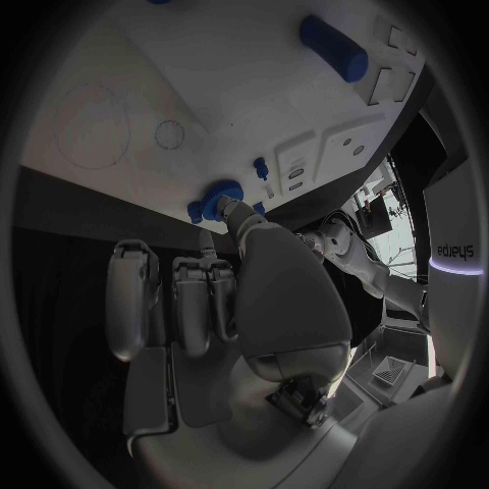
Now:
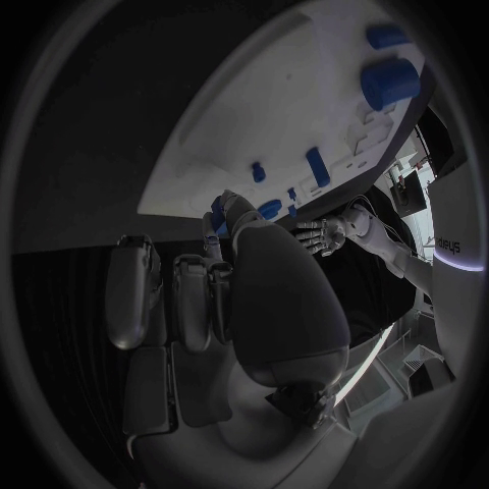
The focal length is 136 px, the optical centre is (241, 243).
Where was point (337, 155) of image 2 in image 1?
[338, 112]
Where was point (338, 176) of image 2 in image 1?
[327, 165]
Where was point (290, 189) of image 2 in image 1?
[259, 161]
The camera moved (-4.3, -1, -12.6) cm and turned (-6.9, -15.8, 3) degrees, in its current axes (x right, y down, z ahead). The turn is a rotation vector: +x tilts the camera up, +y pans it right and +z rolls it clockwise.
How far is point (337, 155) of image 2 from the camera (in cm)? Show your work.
In image 1: (338, 112)
Lens distortion: too large to triangulate
Estimated depth ≈ 18.0 cm
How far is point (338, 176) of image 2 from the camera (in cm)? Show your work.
In image 1: (327, 165)
Lens distortion: too large to triangulate
Estimated depth ≈ 25.0 cm
